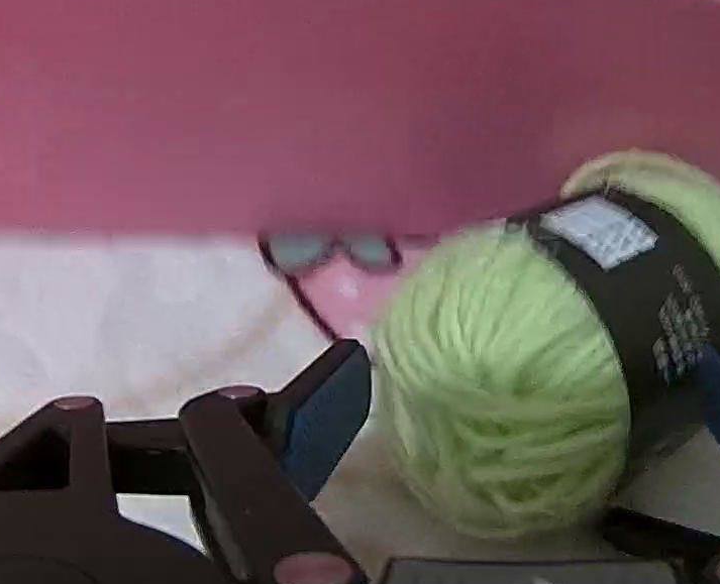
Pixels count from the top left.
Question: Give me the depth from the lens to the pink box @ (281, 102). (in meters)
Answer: 0.170 meters

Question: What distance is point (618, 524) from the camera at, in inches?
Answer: 7.2 inches

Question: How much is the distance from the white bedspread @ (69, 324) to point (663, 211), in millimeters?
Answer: 156 millimeters

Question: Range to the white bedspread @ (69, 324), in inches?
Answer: 7.6 inches

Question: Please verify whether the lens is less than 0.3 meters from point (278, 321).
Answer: yes

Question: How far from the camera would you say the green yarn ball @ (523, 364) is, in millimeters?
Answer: 145 millimeters

